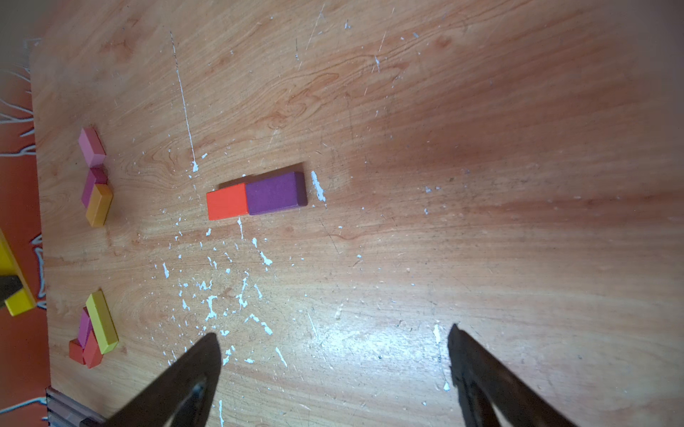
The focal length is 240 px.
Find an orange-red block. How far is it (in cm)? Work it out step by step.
Location: (226, 200)
Opposite edges: (224, 188), (229, 217)
Span in the image = √((229 - 224)² + (217 - 188)²) = 29 px
Actual span ≈ 2.8 cm
Depth = focal length · actual span / span in the image = 240 · 2.8 / 29 = 23.2 cm
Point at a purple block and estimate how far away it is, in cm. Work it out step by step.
Location: (279, 193)
Opposite edges: (273, 177), (279, 210)
Span in the image = √((279 - 273)² + (210 - 177)²) = 34 px
Actual span ≈ 2.9 cm
Depth = focal length · actual span / span in the image = 240 · 2.9 / 34 = 20.5 cm
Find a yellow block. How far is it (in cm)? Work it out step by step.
Location: (96, 304)
Opposite edges: (92, 293), (111, 350)
Span in the image = √((111 - 92)² + (350 - 293)²) = 60 px
Actual span ≈ 9.3 cm
Depth = focal length · actual span / span in the image = 240 · 9.3 / 60 = 37.2 cm
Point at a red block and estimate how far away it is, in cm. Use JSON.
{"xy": [74, 347], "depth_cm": 43.0}
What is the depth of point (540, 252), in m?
0.14
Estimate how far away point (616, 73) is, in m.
0.13
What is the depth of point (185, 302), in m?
0.30
